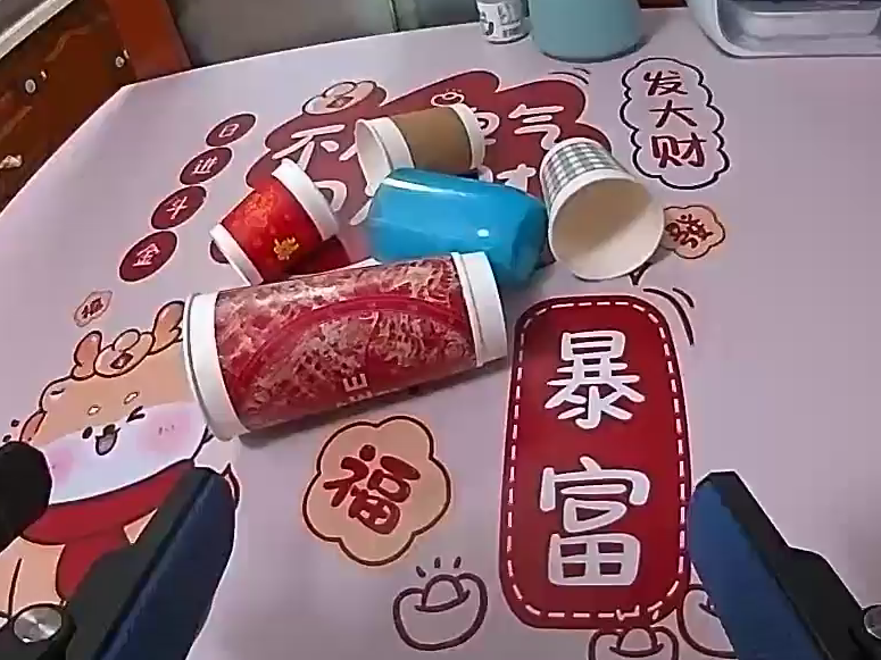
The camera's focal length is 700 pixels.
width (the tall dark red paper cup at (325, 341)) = 72 millimeters
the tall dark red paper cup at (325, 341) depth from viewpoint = 365 millimeters
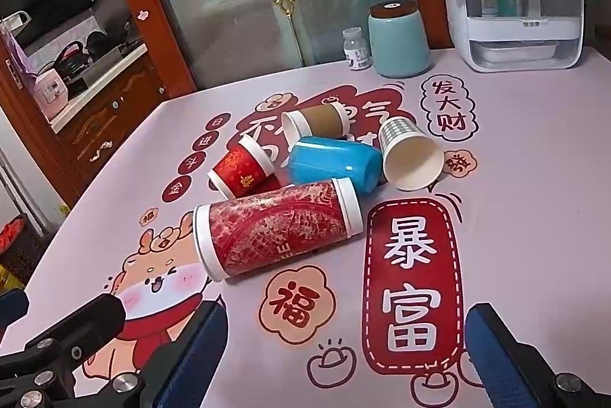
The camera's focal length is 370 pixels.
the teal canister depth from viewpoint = 606 millimeters
